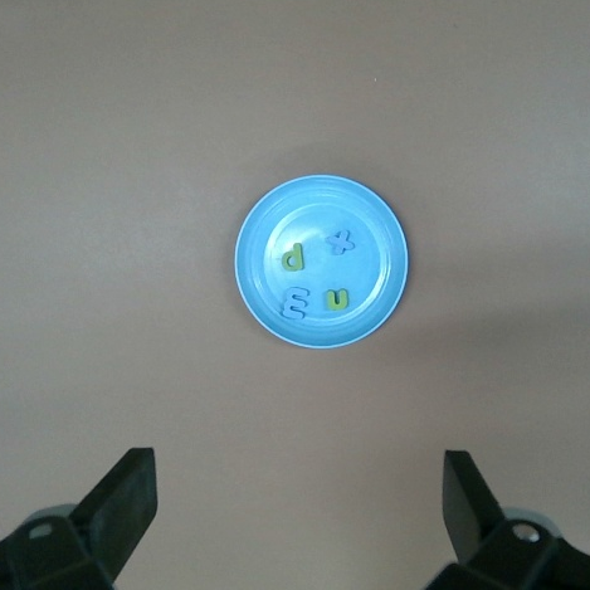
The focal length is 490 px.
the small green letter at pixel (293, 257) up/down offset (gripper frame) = 6.8 centimeters up
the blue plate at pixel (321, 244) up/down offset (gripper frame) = 8.3 centimeters up
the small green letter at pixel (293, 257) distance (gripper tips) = 43.0 centimeters
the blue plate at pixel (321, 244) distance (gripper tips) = 43.5 centimeters
